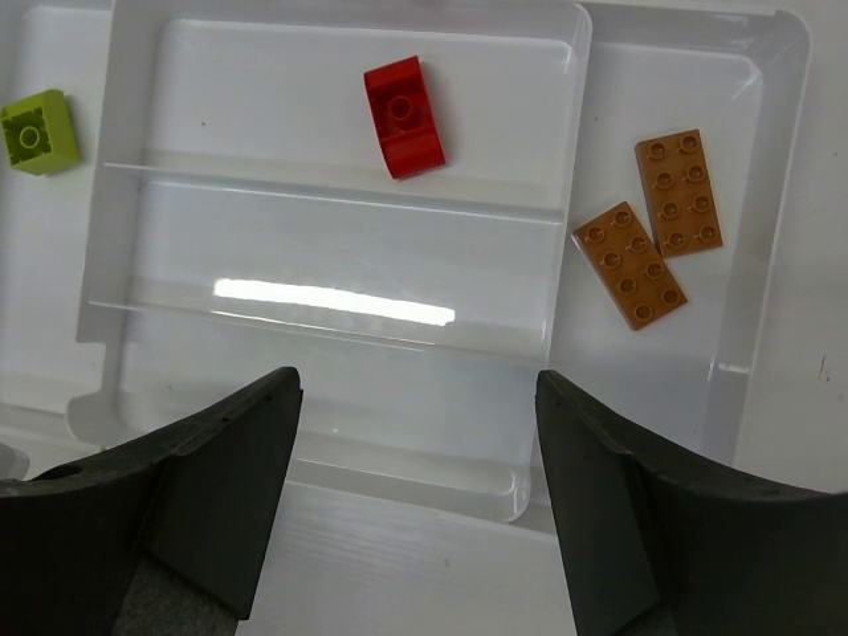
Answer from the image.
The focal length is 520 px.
Which direction, left or right, must x grow across the image so that the red lego at pixel 395,89 gets a larger x than the orange studded plastic brick at pixel 616,244?
1) left
2) right
1

A person stands in front of the camera, facing it. Which of their hands, right or left, is nearer to the orange studded plastic brick at pixel 616,244?
1) left
2) right
1

Which way, right or left, should a helper shove the yellow-green lego at pixel 40,135, as seen by the camera, so the gap between it and the gripper grows?
1) right
2) left
2

Would a robot be mistaken if it reported that the red lego at pixel 395,89 appears left of the yellow-green lego at pixel 40,135 in the camera image?
1) yes
2) no
1

A scan reads the image's pixels row by row starting from the bottom. Which does it reach first, the yellow-green lego at pixel 40,135 or the orange studded plastic brick at pixel 616,244?
1) the orange studded plastic brick
2) the yellow-green lego
1

